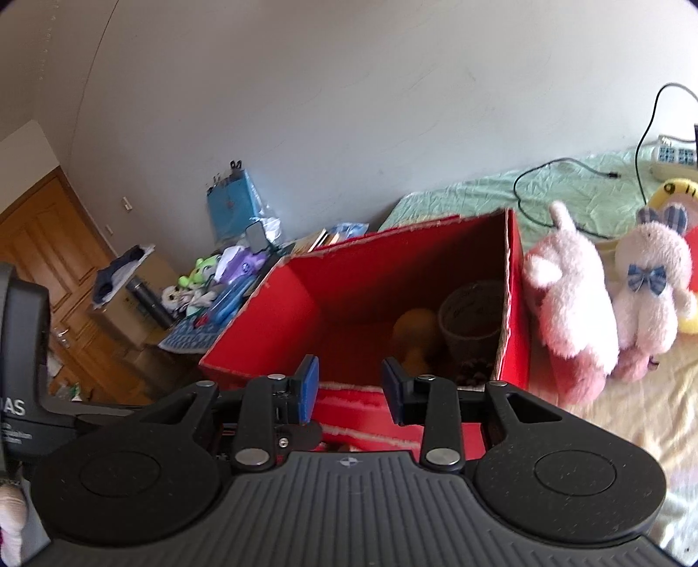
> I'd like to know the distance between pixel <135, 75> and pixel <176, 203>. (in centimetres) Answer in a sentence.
A straight line from pixel <135, 75> to pixel <176, 203> would be 59.3cm long.
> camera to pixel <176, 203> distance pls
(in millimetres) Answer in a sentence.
The distance between the lens and pixel <176, 203> is 1222mm.
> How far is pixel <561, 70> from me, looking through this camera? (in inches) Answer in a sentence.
Pixel <561, 70> lies at roughly 16.7in from the camera.
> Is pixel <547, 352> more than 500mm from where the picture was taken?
no
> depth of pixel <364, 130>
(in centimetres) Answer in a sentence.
From the viewpoint of this photo, pixel <364, 130> is 70.8cm away.
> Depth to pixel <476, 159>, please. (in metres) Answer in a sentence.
In this image, the depth of pixel <476, 159> is roughly 0.639m.
